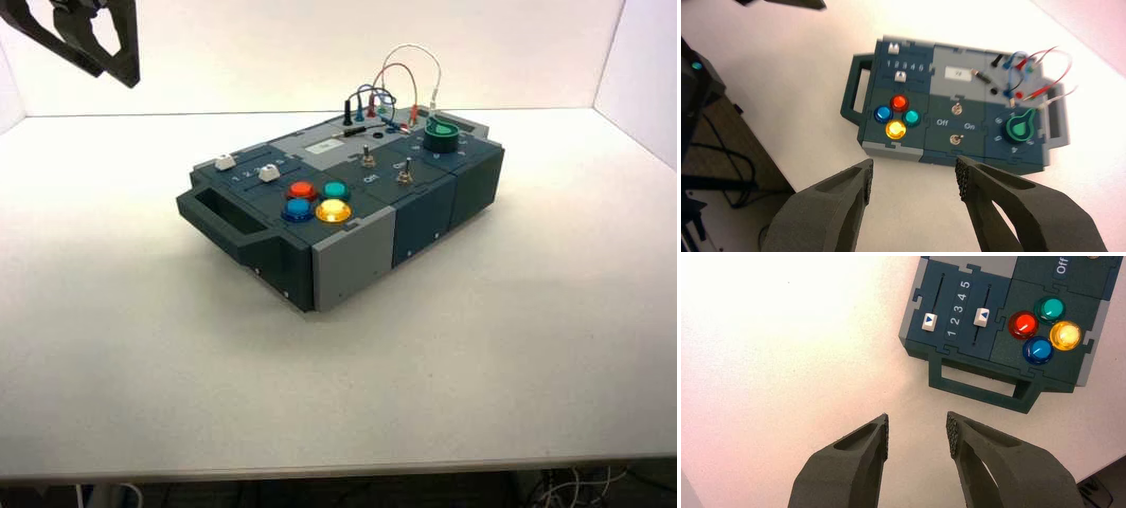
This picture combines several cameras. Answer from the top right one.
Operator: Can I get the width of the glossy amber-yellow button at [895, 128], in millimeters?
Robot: about 34 millimeters
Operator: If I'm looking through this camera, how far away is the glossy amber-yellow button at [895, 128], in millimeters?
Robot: about 358 millimeters
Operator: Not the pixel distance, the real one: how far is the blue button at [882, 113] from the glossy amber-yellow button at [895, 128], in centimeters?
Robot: about 3.3 centimeters
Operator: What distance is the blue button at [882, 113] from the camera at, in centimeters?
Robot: about 36.5 centimeters
